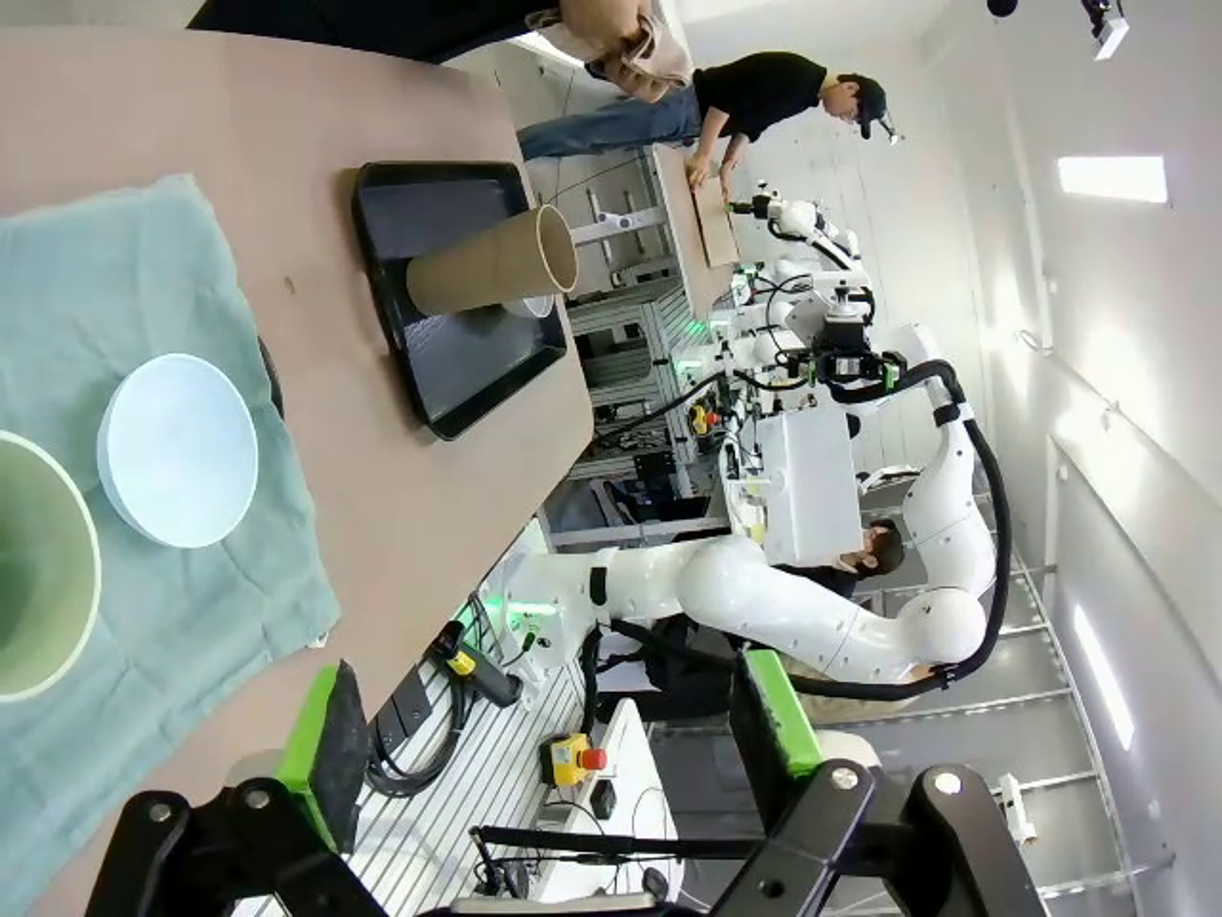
Suppose the image were accidentally flipped horizontally. Would the brown-tan cup @ (524, 256) then show up to the right or left of the pale green tapered cup @ (48, 535)?
Answer: Left.
Does the pale green tapered cup @ (48, 535) fail to be farther from the lens than the brown-tan cup @ (524, 256)?
Answer: Yes.
To make 'the brown-tan cup @ (524, 256) is ___ the camera than the pale green tapered cup @ (48, 535)' false, which would you put in the blank, closer to or farther from?
Answer: Closer to.
From the camera's viewpoint, on which side of the brown-tan cup @ (524, 256) is the pale green tapered cup @ (48, 535) not located: right or left?
Answer: Right.
